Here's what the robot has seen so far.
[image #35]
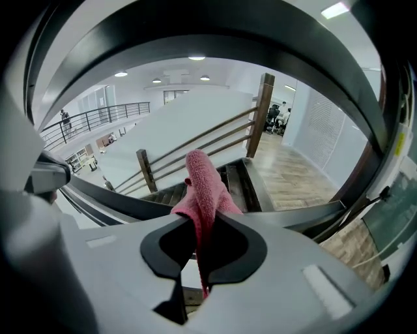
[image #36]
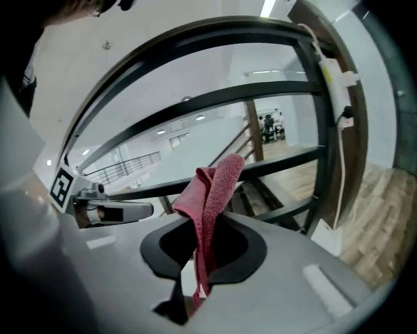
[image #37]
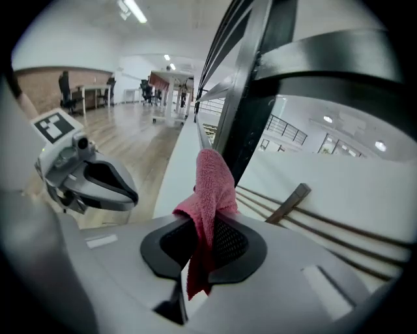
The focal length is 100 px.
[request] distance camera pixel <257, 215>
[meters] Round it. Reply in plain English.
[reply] 1.6m from the camera.
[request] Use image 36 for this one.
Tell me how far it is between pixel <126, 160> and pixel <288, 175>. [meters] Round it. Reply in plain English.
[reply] Around 6.7m.
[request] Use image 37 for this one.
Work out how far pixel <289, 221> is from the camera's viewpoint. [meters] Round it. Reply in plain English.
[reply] 1.0m, roughly.
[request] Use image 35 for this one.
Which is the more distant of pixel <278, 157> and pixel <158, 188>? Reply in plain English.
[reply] Pixel <158, 188>, it's more distant.
